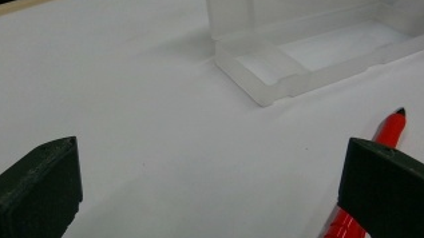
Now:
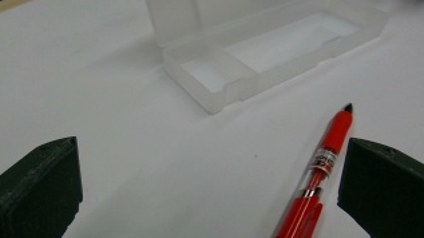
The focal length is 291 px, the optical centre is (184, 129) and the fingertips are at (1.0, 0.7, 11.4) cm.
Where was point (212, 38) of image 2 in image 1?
[264, 35]
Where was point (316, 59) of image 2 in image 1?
[366, 64]
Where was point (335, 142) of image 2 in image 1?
[389, 141]
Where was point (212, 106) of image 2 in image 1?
[262, 99]
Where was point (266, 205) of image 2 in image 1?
[319, 194]
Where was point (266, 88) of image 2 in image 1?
[317, 87]
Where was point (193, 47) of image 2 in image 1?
[245, 43]
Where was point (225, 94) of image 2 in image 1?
[277, 88]
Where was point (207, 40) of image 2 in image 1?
[260, 37]
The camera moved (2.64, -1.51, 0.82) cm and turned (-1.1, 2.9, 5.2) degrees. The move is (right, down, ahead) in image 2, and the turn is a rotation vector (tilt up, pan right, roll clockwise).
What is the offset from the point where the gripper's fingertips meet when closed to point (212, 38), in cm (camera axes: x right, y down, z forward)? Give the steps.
In image 1: (264, 35)
Lens distortion: small
Without the rotation = (264, 35) rotated by (1.1, -2.9, -5.2) degrees = (240, 24)
Disparity in x = 240 - 212 = 28 px
Pixels from centre = 240 - 184 = 56 px
Depth = (focal length * move right - pixels from centre * move ahead) / disparity = (291 * 2.64 - 56 * 0.82) / 28 = (768.24 - 45.92) / 28 = 722.32 / 28 = 25.8 cm
Right of the camera ≈ 2.4 cm
Down from the camera ≈ -8.2 cm
From the fingertips = (right, down, depth) - fingertips = (2.4, -8.2, 25.8) - (1.0, 0.7, 11.4) = (1.4, -8.9, 14.4) cm
Between the fingers? no
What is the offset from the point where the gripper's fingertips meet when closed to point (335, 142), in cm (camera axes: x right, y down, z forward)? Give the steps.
In image 1: (389, 141)
Lens distortion: small
Without the rotation = (389, 141) rotated by (1.1, -2.9, -5.2) degrees = (368, 118)
Disparity in x = 368 - 335 = 33 px
Pixels from centre = 368 - 184 = 184 px
Depth = (focal length * move right - pixels from centre * move ahead) / disparity = (291 * 2.64 - 184 * 0.82) / 33 = (768.24 - 150.88) / 33 = 617.36 / 33 = 18.7 cm
Right of the camera = (x - centre x) * depth / focal length = (335 - 184) * 18.7 / 291 = 9.7 cm
Down from the camera = (y - centre y) * depth / focal length = (142 - 129) * 18.7 / 291 = 0.8 cm
From the fingertips = (right, down, depth) - fingertips = (9.7, 0.8, 18.7) - (1.0, 0.7, 11.4) = (8.7, 0.1, 7.3) cm
Between the fingers? no
